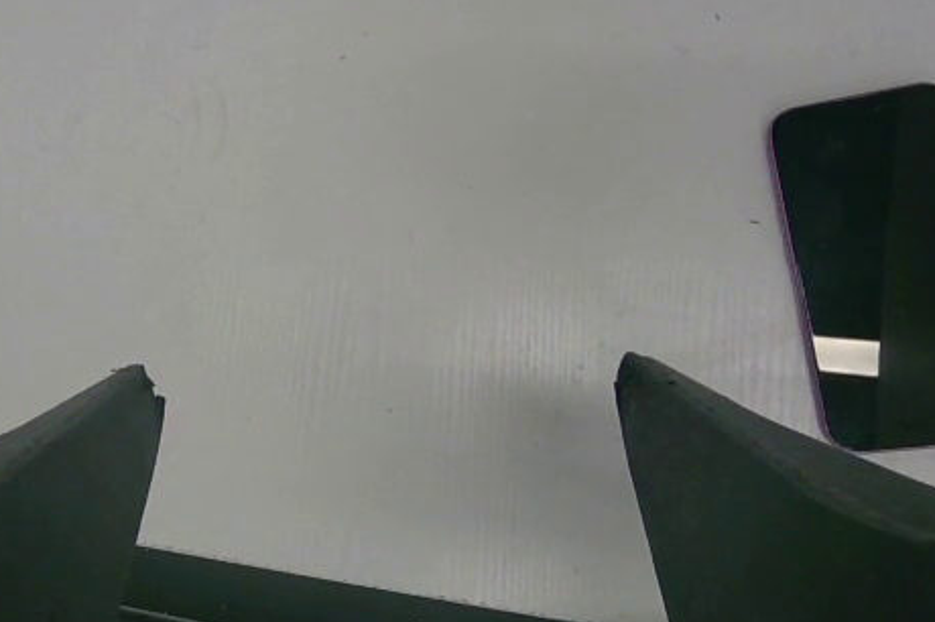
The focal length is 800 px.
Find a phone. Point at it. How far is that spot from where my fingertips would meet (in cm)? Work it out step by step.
Where the fingertips would meet: at (387, 375), depth ≈ 14.9 cm
Phone: at (909, 350), depth ≈ 31.5 cm
Forward = object depth - fingertip depth = 31.5 - 14.9 = 16.6 cm
Right of the fingertips ≈ 20.8 cm
Down from the fingertips ≈ 1.0 cm
Total distance = √(forward² + right² + down²) = √(16.6² + 20.8² + 1.0²) = 26.6 cm
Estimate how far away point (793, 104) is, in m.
0.341
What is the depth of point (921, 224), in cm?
31.7
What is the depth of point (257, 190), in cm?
41.0
